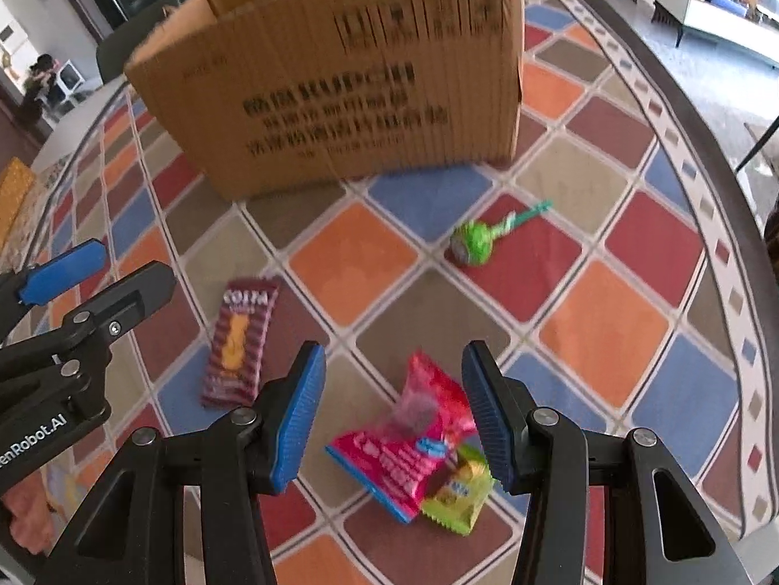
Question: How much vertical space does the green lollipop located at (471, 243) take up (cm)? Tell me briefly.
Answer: It's 2.4 cm tall.

